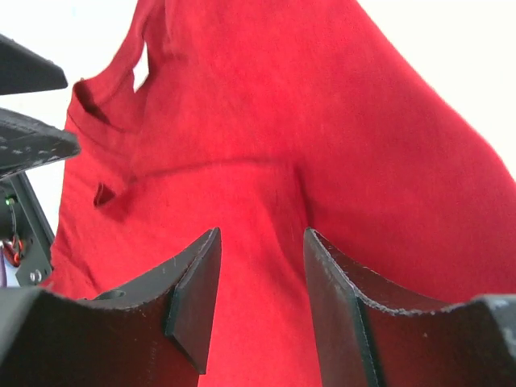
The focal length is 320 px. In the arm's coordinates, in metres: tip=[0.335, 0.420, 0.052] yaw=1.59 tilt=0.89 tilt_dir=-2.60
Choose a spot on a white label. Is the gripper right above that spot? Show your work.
White label: pixel (140, 70)
Spot straight below the gripper: (293, 223)
Gap right in the picture ≈ -0.123 m
Gap up in the picture ≈ 0.098 m
Picture right, in the arm's axes = (cos(yaw), sin(yaw)) = (cos(1.59), sin(1.59)) = (-0.019, 1.000)
Picture up, in the arm's axes = (-sin(yaw), cos(yaw)) = (-1.000, -0.019)
Move = gap right × picture right + gap up × picture up = -0.123 × (-0.019, 1.000) + 0.098 × (-1.000, -0.019) = (-0.096, -0.125) m
Target = tip + move = (0.335, 0.420) + (-0.096, -0.125) = (0.239, 0.295) m
Distance to move = √((-0.096)² + (-0.125)²) = 0.158 m
Lined up (within 0.02 m)? 0.158 ≥ 0.02, so no
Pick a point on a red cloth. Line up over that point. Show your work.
Red cloth: pixel (278, 118)
Spot straight below the gripper: (293, 223)
Gap right in the picture ≈ -0.010 m
Gap up in the picture ≈ 0.057 m
Picture right, in the arm's axes = (cos(yaw), sin(yaw)) = (cos(1.59), sin(1.59)) = (-0.019, 1.000)
Picture up, in the arm's axes = (-sin(yaw), cos(yaw)) = (-1.000, -0.019)
Move = gap right × picture right + gap up × picture up = -0.010 × (-0.019, 1.000) + 0.057 × (-1.000, -0.019) = (-0.057, -0.011) m
Target = tip + move = (0.335, 0.420) + (-0.057, -0.011) = (0.278, 0.409) m
Distance to move = √((-0.057)² + (-0.011)²) = 0.058 m
Already lined up (within 0.02 m)? 0.058 ≥ 0.02, so no
